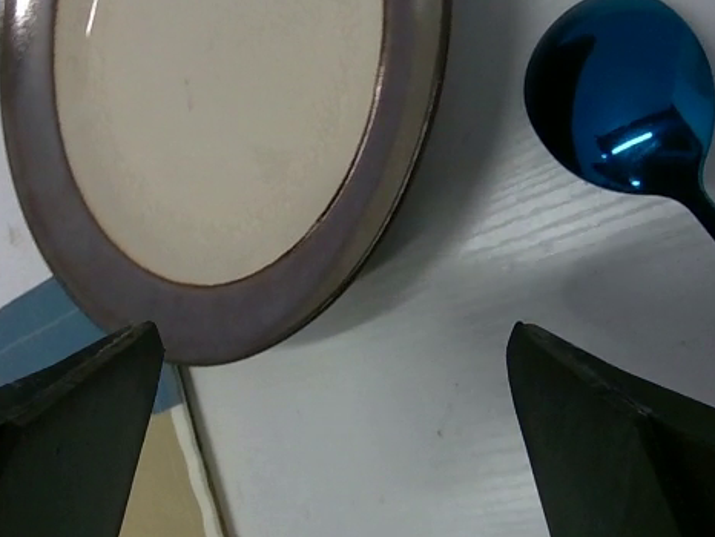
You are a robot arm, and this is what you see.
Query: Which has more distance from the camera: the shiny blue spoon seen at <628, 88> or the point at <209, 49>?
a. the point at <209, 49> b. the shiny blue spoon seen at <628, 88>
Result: a. the point at <209, 49>
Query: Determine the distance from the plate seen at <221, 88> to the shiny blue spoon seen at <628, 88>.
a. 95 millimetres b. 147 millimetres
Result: b. 147 millimetres
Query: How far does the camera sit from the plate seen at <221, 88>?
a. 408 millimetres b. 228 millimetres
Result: b. 228 millimetres
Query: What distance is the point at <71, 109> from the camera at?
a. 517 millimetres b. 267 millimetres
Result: b. 267 millimetres
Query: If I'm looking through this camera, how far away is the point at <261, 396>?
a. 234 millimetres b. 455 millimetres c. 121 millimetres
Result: a. 234 millimetres
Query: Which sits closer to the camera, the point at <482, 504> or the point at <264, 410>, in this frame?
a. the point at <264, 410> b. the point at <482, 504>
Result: b. the point at <482, 504>
